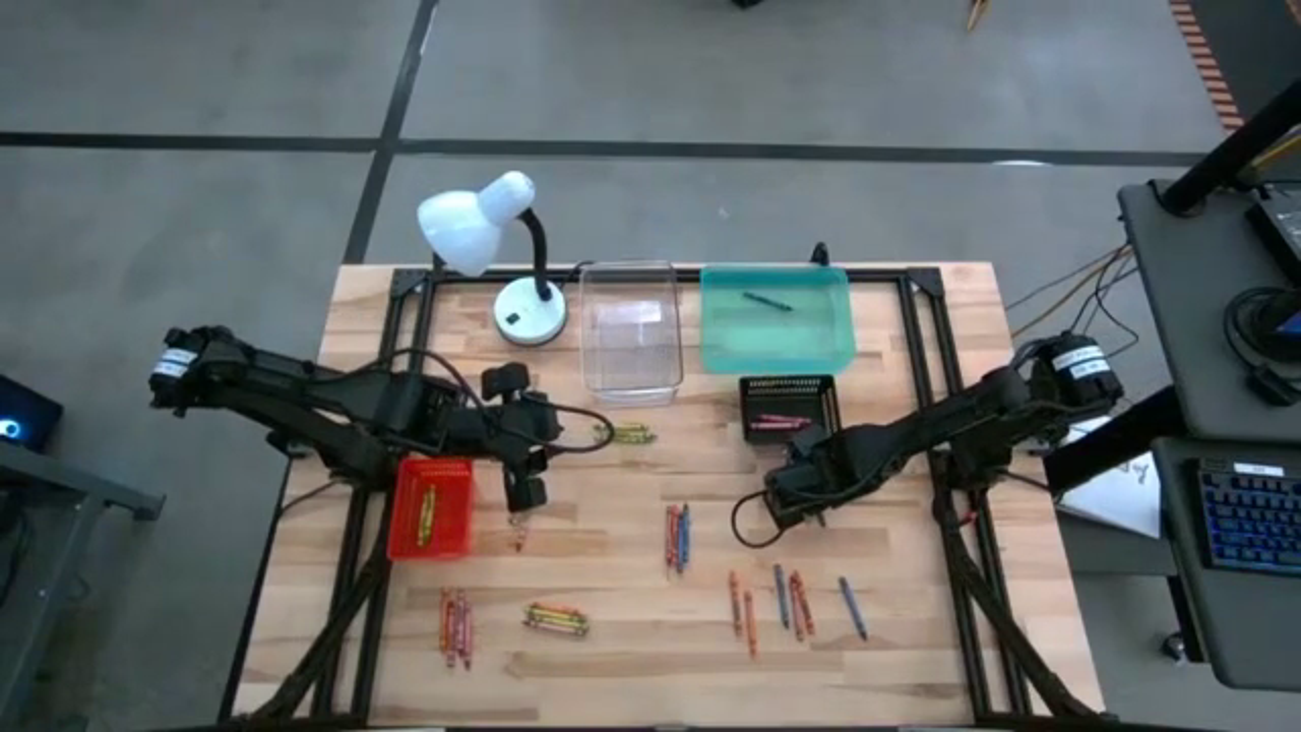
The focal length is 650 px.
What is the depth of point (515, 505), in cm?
77.9
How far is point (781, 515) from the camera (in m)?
0.924
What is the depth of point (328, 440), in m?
0.865
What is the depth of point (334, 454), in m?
0.875
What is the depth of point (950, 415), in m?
0.706
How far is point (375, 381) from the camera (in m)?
0.675
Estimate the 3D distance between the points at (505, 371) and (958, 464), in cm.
64.1
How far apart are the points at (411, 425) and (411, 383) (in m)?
0.045
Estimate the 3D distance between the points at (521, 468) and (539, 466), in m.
0.022
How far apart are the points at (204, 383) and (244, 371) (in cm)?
5.3
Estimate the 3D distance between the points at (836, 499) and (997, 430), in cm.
23.4
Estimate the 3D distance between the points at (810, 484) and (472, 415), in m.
0.427
